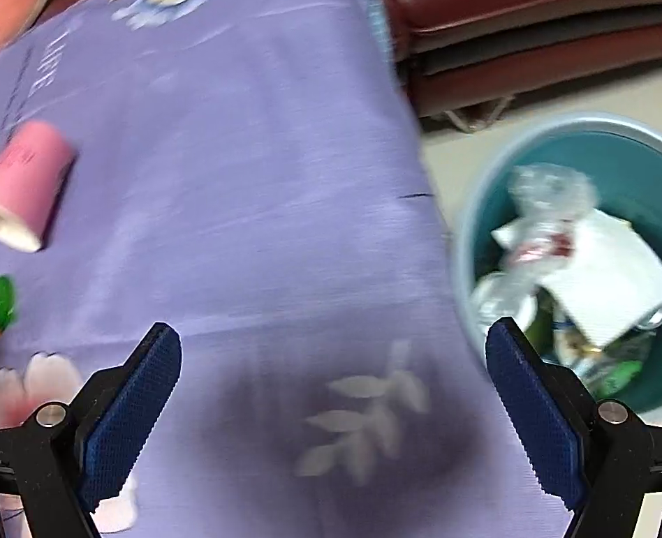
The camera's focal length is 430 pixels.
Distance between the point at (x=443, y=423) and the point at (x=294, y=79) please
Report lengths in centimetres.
The distance is about 23.0 centimetres.
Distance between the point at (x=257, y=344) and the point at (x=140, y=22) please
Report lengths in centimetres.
The distance is about 35.1 centimetres.
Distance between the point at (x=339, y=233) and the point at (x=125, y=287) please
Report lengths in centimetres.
The distance is about 13.8 centimetres.
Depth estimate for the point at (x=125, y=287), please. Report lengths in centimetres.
About 24.7 centimetres.
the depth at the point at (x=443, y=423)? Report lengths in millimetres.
I'd estimate 184 millimetres.
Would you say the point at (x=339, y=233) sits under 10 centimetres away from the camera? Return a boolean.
False
